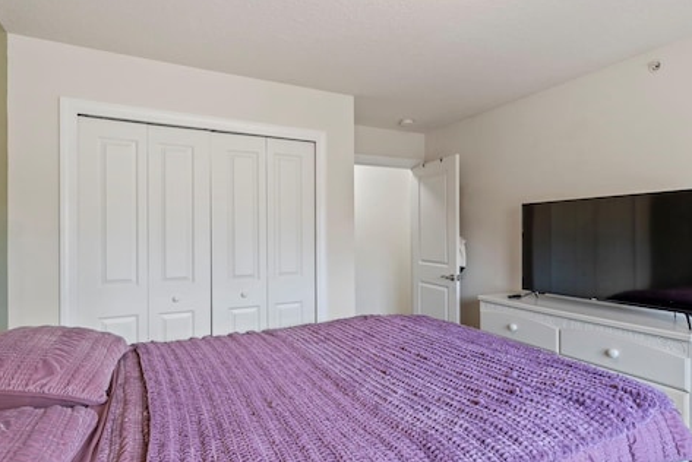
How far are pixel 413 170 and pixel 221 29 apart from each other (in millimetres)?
2344

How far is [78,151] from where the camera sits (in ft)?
7.83

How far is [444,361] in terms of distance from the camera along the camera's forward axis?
1.40 m

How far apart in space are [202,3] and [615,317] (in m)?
2.78

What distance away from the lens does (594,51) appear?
2.32 meters

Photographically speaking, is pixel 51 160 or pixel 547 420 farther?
pixel 51 160

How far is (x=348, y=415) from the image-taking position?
1023mm

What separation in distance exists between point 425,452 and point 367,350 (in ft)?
2.48

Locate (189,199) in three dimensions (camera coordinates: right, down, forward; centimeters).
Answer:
(-104, -21, 266)

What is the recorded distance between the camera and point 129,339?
8.09 feet

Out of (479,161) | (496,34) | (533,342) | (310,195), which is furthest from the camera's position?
(479,161)

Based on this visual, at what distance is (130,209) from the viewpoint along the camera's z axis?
2.50 metres

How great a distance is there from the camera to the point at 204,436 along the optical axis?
937 millimetres

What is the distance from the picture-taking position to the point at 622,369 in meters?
2.05

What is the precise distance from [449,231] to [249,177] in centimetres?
178

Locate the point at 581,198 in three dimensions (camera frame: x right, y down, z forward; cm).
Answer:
(170, -23, 270)

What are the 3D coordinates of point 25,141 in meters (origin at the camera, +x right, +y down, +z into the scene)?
(-1.78, -0.50, 2.27)

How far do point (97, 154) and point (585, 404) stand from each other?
8.99 ft

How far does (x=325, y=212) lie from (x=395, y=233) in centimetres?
197

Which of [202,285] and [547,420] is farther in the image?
[202,285]

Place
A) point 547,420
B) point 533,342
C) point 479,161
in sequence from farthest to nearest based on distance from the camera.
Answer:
point 479,161
point 533,342
point 547,420

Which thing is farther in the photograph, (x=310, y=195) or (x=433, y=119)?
(x=433, y=119)

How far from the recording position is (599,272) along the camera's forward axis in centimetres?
238
